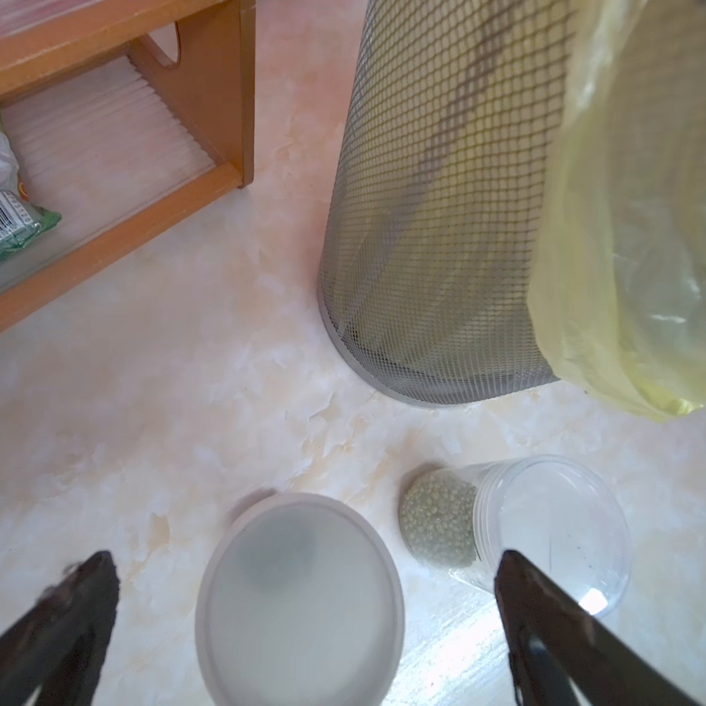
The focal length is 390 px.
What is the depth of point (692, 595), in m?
0.296
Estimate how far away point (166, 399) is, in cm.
28.6
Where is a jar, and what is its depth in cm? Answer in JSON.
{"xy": [537, 506], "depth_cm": 17.7}
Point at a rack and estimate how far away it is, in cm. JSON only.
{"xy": [129, 136], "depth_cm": 34.8}
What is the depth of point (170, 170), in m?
0.343
